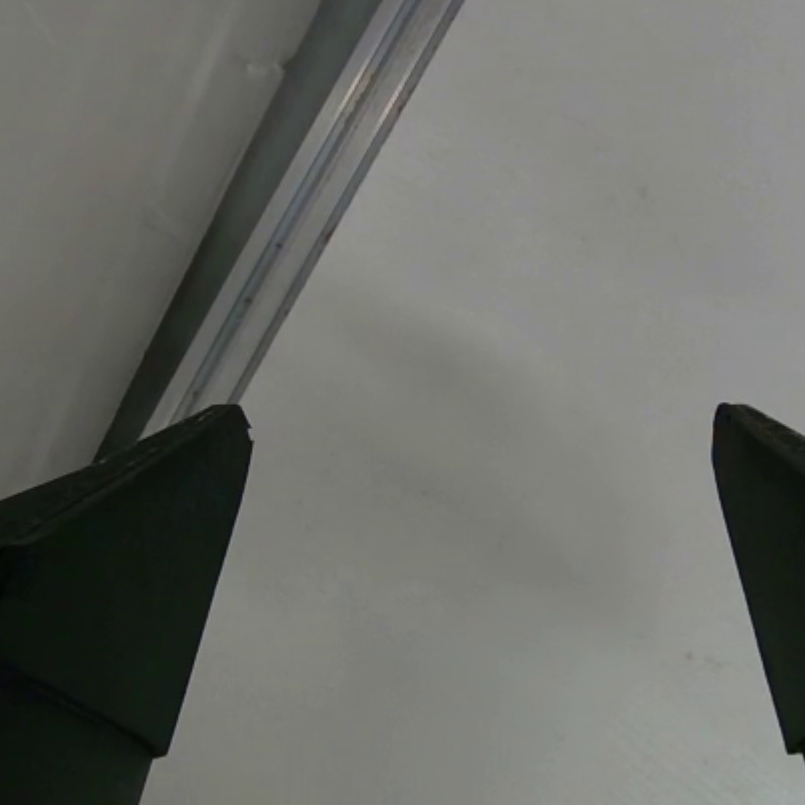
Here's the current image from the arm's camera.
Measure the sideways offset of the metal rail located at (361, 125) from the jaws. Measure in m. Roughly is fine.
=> left 0.06 metres
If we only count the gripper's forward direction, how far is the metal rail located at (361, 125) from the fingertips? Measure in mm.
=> roughly 208 millimetres
